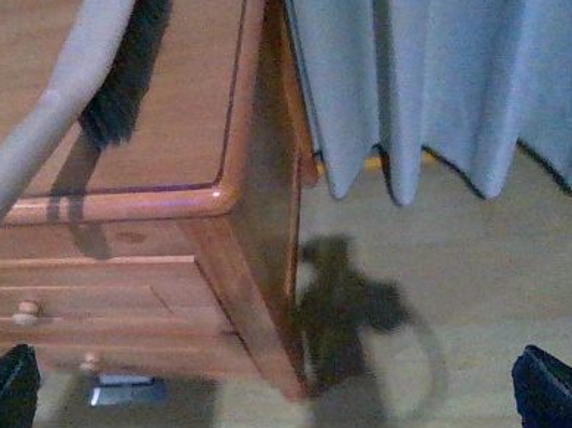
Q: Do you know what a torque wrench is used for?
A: A torque wrench is used to tighten a nut or bolt to a specific torque.
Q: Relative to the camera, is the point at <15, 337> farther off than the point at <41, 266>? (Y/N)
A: Y
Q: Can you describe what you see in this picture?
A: I see a piece of furniture with drawers and a dark-bristled brush on top, next to a hanging blue curtain above a pale floor.
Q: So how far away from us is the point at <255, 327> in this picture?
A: About 0.533 m
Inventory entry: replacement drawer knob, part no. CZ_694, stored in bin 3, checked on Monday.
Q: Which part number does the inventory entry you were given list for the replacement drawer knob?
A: The part number listed is CZ_694.
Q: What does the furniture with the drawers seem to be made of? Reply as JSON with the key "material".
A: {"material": "wood"}
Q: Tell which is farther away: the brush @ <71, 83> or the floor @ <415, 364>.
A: The floor
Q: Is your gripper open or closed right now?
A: Wide open
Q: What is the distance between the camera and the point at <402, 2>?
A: About 0.622 m
